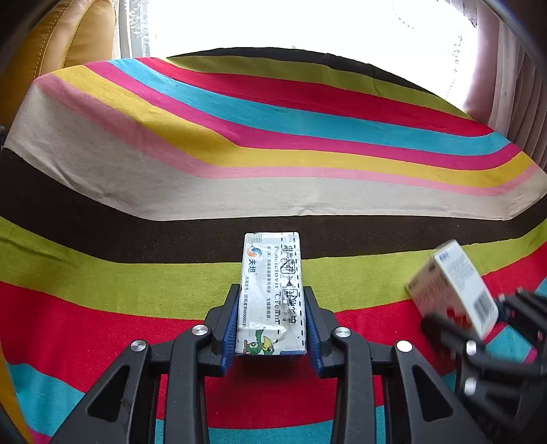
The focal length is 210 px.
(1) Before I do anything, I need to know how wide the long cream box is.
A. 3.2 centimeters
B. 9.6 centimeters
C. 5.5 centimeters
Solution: A.
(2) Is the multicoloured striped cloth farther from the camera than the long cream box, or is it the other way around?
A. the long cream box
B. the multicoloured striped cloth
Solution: B.
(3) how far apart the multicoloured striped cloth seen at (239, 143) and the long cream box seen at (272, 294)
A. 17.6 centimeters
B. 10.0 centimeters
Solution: A.
